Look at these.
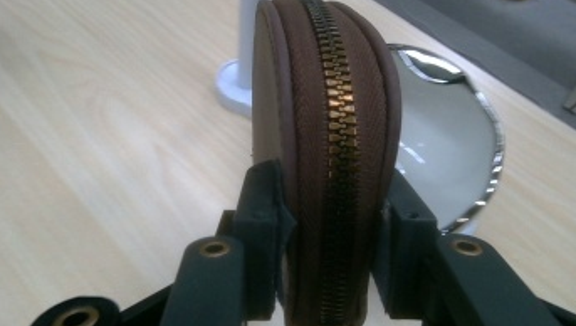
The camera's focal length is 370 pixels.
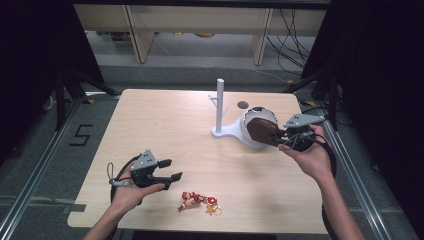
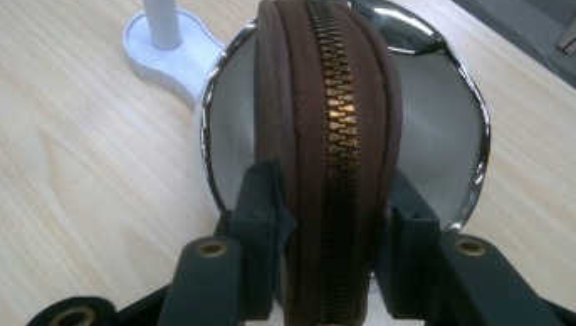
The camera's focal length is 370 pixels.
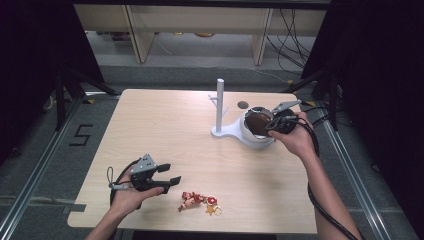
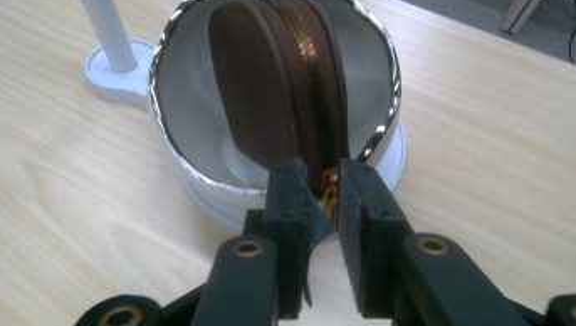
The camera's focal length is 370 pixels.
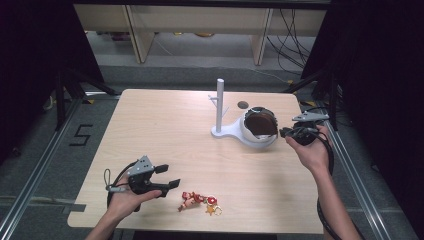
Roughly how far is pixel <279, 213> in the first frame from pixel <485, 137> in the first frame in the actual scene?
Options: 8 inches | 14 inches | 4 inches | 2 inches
8 inches
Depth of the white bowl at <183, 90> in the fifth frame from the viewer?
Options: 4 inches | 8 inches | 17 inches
8 inches
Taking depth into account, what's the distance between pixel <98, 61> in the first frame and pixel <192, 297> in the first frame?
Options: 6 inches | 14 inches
14 inches
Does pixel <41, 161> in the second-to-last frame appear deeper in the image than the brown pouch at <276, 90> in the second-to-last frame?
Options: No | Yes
Yes
